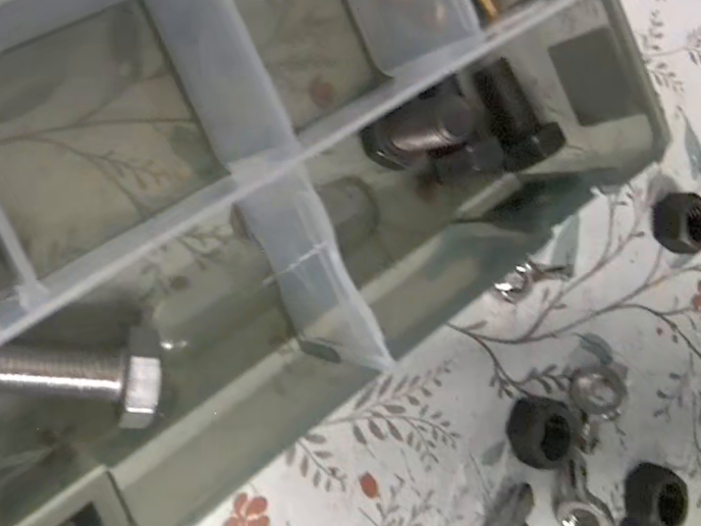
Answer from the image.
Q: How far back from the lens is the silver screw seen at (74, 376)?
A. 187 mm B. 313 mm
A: A
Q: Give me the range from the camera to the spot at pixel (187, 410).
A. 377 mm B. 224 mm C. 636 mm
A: B
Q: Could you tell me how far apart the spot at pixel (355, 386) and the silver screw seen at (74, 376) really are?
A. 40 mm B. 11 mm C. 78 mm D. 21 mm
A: C
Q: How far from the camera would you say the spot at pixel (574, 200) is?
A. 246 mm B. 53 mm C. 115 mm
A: A
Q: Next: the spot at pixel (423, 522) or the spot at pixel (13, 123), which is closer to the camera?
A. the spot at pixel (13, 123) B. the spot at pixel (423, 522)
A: A
